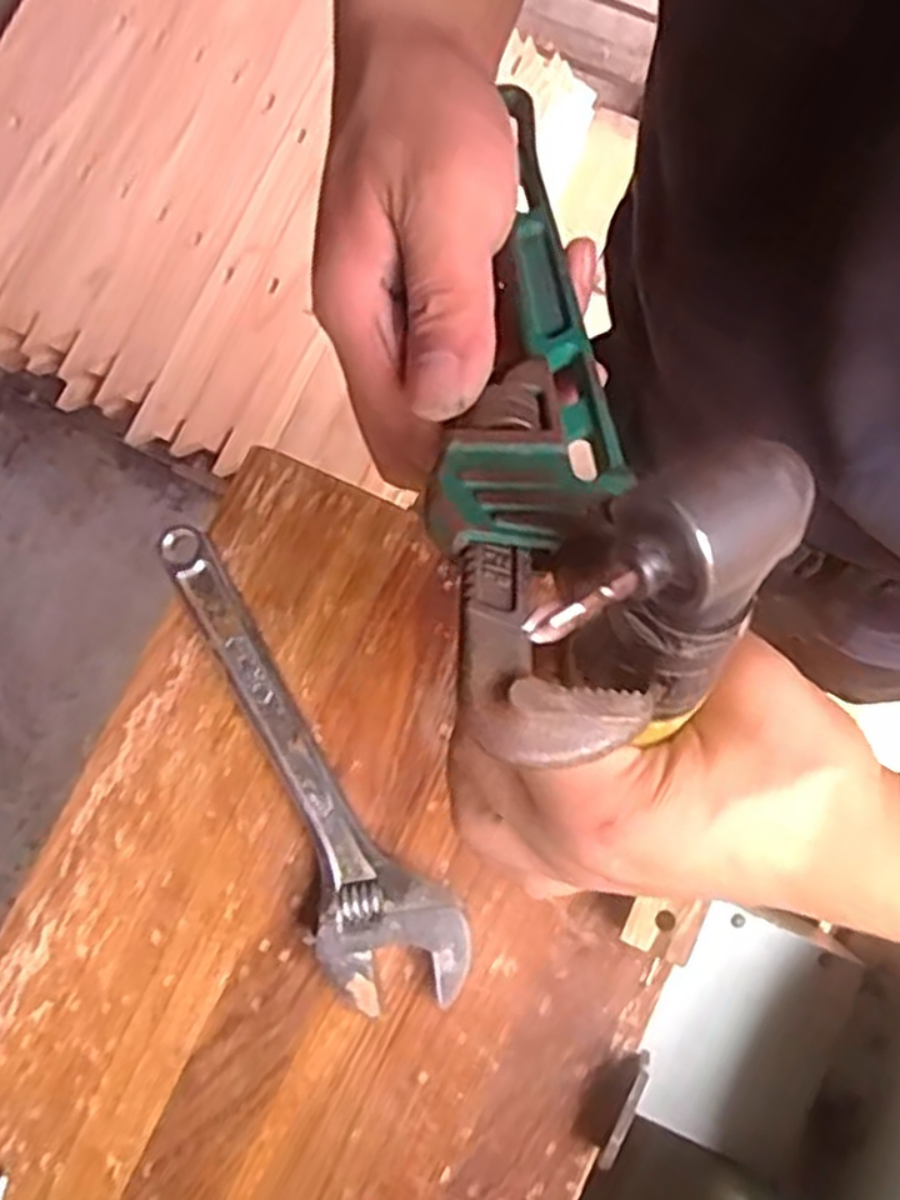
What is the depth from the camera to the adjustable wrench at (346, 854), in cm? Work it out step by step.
Opposite edges: (157, 546), (460, 991)
Real size across the line of sight ~ 28.4 cm
Size in the image = sqrt((460 - 157)**2 + (991 - 546)**2) = 538 px
Focal length ~ 940 px
Distance = focal length * real size / size in the image = 940 * 28.4 / 538 = 49.6 cm
